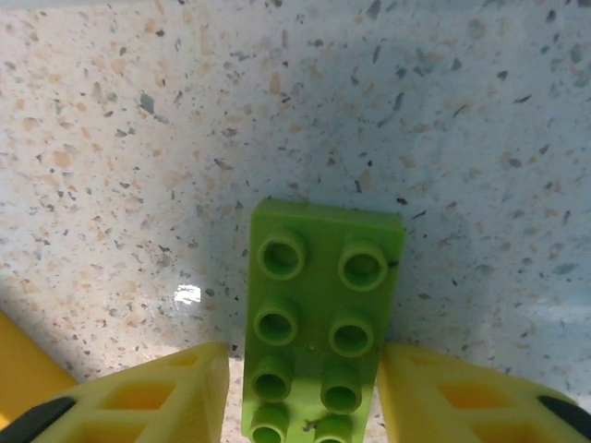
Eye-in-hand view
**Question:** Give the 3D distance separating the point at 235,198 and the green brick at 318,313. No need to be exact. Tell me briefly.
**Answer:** 32 millimeters or so.

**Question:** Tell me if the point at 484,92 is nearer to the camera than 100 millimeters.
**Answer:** yes

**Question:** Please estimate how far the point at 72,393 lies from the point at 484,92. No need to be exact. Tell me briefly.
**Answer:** About 96 millimeters.

